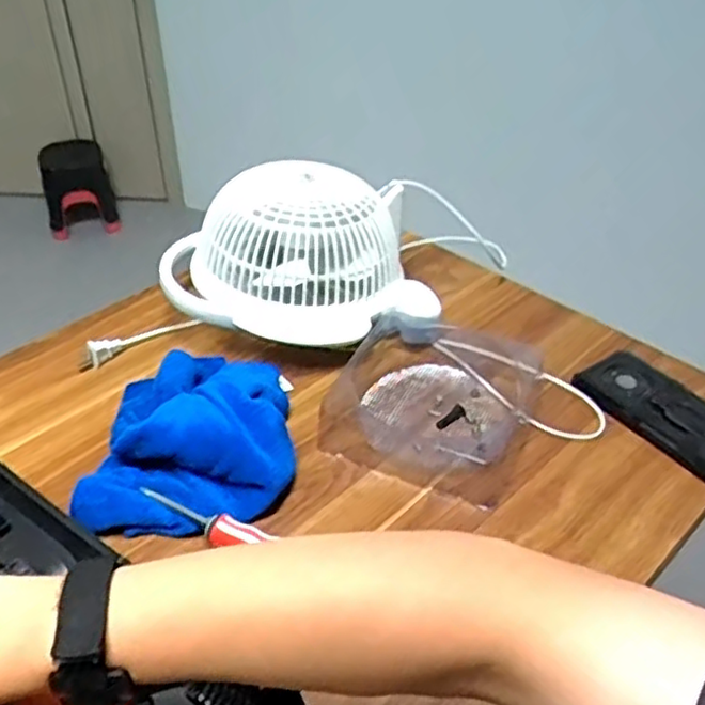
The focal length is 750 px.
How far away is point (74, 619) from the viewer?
1.101 feet

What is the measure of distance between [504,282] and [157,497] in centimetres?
50.1

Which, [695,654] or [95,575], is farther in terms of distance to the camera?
[95,575]

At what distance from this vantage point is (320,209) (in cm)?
75.6

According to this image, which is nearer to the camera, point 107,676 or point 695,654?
point 695,654

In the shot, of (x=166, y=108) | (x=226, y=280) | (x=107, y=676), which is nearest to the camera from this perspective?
(x=107, y=676)

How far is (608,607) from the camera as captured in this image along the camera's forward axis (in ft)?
1.04

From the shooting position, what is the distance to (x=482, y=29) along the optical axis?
94.6cm

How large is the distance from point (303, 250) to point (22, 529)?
35.0 centimetres

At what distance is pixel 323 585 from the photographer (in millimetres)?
336

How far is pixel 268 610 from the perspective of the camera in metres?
0.34

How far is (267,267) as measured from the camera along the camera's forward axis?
0.74 meters

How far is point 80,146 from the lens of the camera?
105.77 inches

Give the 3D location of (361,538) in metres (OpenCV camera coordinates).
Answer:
(0.004, 0.087, 0.353)

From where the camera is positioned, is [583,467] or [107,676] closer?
[107,676]

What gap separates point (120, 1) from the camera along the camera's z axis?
8.506 feet

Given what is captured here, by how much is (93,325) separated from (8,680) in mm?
558

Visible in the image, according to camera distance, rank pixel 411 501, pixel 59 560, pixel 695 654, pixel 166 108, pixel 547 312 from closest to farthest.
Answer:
pixel 695 654 → pixel 59 560 → pixel 411 501 → pixel 547 312 → pixel 166 108

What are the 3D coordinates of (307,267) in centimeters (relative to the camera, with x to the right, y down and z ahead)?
(-4.4, -8.3, 73.8)

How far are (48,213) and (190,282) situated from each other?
2.14m

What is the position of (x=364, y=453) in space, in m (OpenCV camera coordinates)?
(0.011, 0.090, 0.671)

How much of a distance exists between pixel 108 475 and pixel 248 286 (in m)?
0.24

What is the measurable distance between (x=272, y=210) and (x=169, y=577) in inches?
18.28
